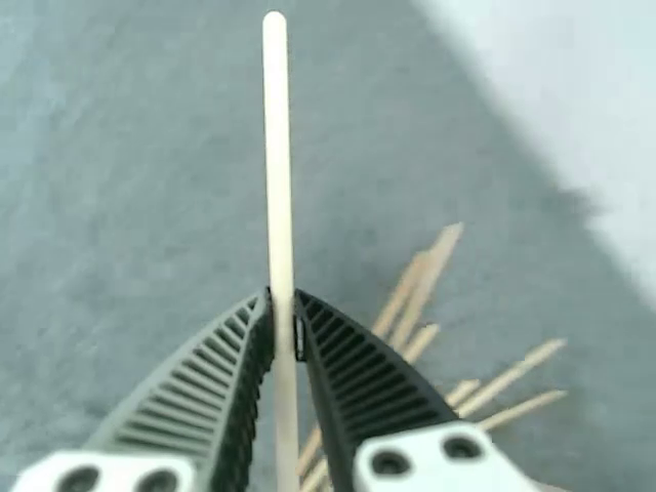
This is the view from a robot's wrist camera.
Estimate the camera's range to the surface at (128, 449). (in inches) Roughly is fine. About 3 in
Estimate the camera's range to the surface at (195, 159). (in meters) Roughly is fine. About 0.27 m
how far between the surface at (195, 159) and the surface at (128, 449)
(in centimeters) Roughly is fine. About 21 cm
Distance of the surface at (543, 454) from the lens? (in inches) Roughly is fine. About 13 in
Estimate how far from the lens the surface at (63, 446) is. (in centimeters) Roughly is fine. About 22 cm
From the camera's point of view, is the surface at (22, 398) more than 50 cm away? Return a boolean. False
